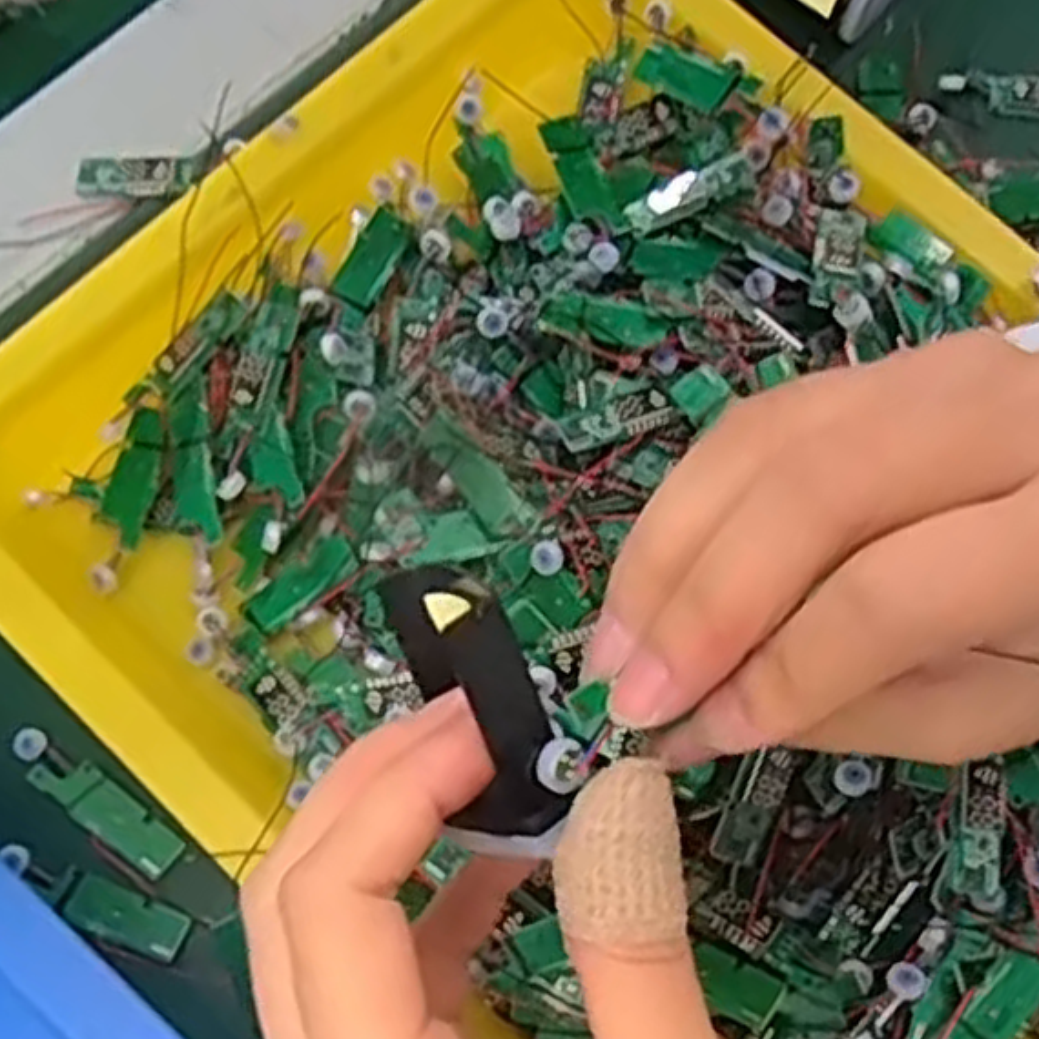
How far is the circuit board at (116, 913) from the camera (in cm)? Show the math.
Endpoints: (65, 892), (183, 948)
Real size ≈ 3.3 cm
Apparent size = √((183 - 65)² + (948 - 892)²) = 131 px
Focal length ≈ 1210 px
Distance = focal length × real size / apparent size = 1210 × 3.3 / 131 = 30.5 cm
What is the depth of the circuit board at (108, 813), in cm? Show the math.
Endpoints: (15, 732), (171, 868)
Real size ≈ 5.4 cm
Apparent size = √((171 - 15)² + (868 - 732)²) = 207 px
Distance = focal length × real size / apparent size = 1210 × 5.4 / 207 = 31.6 cm
